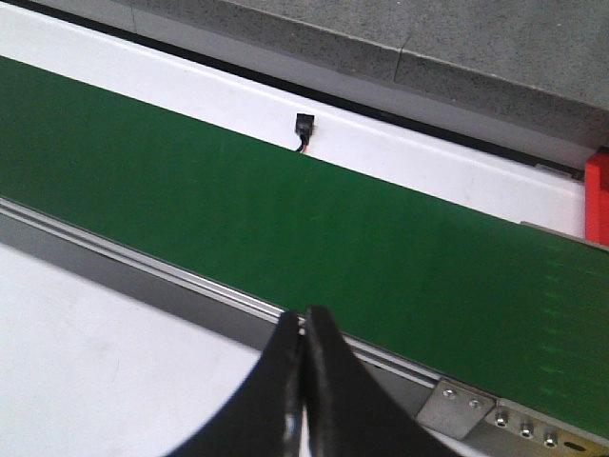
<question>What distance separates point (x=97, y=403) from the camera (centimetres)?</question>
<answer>32.4 cm.</answer>
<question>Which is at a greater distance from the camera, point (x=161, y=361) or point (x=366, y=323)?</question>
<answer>Point (x=161, y=361).</answer>
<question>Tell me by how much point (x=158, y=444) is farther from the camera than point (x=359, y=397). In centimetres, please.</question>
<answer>23.5 cm.</answer>
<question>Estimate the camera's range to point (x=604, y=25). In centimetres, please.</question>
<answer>55.7 cm.</answer>
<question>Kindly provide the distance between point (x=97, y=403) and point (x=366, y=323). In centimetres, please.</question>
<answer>19.2 cm.</answer>
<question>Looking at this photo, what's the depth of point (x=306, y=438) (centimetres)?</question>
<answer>9.5 cm.</answer>
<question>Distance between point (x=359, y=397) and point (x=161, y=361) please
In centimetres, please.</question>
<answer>30.4 cm.</answer>
